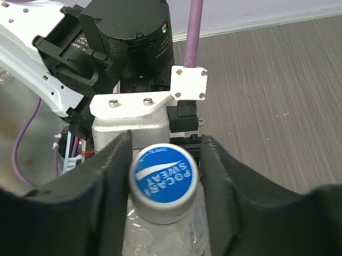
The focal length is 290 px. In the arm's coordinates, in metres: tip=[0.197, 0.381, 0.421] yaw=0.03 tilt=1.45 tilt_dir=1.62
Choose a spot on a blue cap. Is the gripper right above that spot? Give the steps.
Blue cap: at (162, 182)
Going straight down, the gripper lands at: (202, 246)
Error right in the picture ≈ 0.000 m
Error up in the picture ≈ -0.027 m (measured parallel to the ground, though from here the point appears above the landing spot)
Picture right, in the arm's axes = (cos(yaw), sin(yaw)) = (cos(0.03), sin(0.03)) = (1.000, 0.030)
Picture up, in the arm's axes = (-sin(yaw), cos(yaw)) = (-0.030, 1.000)
Move = error right × picture right + error up × picture up = 0.000 × (1.000, 0.030) + (-0.027) × (-0.030, 1.000) = (0.001, -0.027) m
Goal = tip + move = (0.197, 0.381) + (0.001, -0.027) = (0.198, 0.354) m
Length of the move = √(0.001² + (-0.027)²) = 0.027 m
Lined up (within 0.02 m)? 0.027 ≥ 0.02, so no
